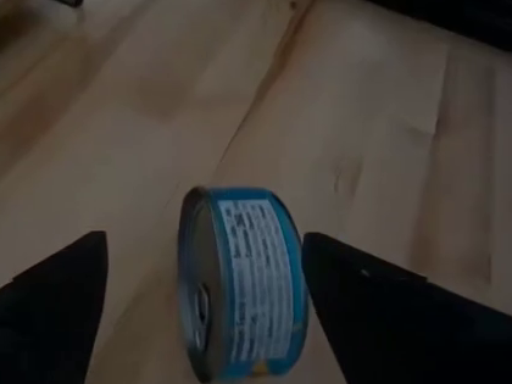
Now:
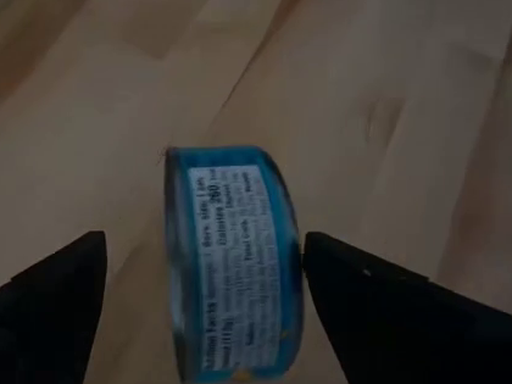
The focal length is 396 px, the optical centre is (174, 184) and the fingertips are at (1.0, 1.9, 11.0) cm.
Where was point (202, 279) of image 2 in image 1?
[235, 283]
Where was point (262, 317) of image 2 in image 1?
[279, 314]
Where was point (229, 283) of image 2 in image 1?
[255, 286]
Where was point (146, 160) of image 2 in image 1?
[156, 203]
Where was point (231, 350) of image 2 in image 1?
[255, 342]
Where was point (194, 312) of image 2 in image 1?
[229, 309]
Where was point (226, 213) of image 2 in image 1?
[250, 233]
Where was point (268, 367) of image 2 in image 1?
[281, 359]
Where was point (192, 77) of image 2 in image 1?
[192, 137]
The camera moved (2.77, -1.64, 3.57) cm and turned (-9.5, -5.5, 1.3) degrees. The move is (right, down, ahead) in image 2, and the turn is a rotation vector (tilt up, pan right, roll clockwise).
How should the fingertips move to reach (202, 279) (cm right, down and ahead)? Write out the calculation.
In image 1: (235, 283)
Lens distortion: small
With the camera's turn undone = (235, 283) rotated by (9.5, 5.5, -1.3) degrees = (274, 215)
Disparity in x = 274 - 202 = 72 px
Pixels from centre = 274 - 174 = 100 px
Depth = (focal length * move right - pixels from centre * move ahead) / disparity = (396 * 2.77 - 100 * 3.57) / 72 = (1096.92 - 357) / 72 = 739.92 / 72 = 10.3 cm
Right of the camera = (x - centre x) * depth / focal length = (202 - 174) * 10.3 / 396 = 0.7 cm
Down from the camera = (y - centre y) * depth / focal length = (279 - 184) * 10.3 / 396 = 2.5 cm
From the fingertips = (right, down, depth) - fingertips = (0.7, 2.5, 10.3) - (1.0, 1.9, 11.0) = (-0.3, 0.6, -0.7) cm
If I closed now, would that point be between the fingertips? yes
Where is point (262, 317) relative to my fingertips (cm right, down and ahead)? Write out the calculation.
In image 1: (279, 314)
Lens distortion: small
With the camera's turn undone = (279, 314) rotated by (9.5, 5.5, -1.3) degrees = (318, 244)
Disparity in y = 244 - 317 = -73 px
Pixels from centre = 244 - 184 = 60 px
Depth = (focal length * move down - pixels from centre * move ahead) / disparity = (396 * (-1.64) - 60 * 3.57) / (-73) = (-649.44 - 214.2) / (-73) = -863.64 / (-73) = 11.8 cm
Right of the camera = (x - centre x) * depth / focal length = (262 - 174) * 11.8 / 396 = 2.6 cm
Down from the camera = (y - centre y) * depth / focal length = (317 - 184) * 11.8 / 396 = 4.0 cm
From the fingertips = (right, down, depth) - fingertips = (2.6, 4.0, 11.8) - (1.0, 1.9, 11.0) = (1.6, 2.1, 0.8) cm
If I closed now, would that point be between the fingertips? no
